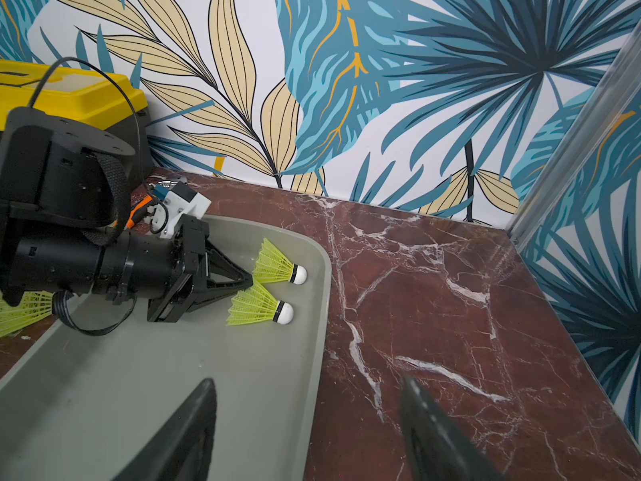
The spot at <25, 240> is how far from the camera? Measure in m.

Around 0.18 metres.

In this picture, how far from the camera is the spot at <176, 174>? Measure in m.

It's roughly 0.59 metres from the lens.

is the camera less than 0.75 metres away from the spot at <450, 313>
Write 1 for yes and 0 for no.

1

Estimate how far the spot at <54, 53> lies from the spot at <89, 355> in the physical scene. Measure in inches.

That's roughly 24 inches.

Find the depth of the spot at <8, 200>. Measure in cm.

The depth is 16 centimetres.

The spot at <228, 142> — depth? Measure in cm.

Depth: 59 centimetres.

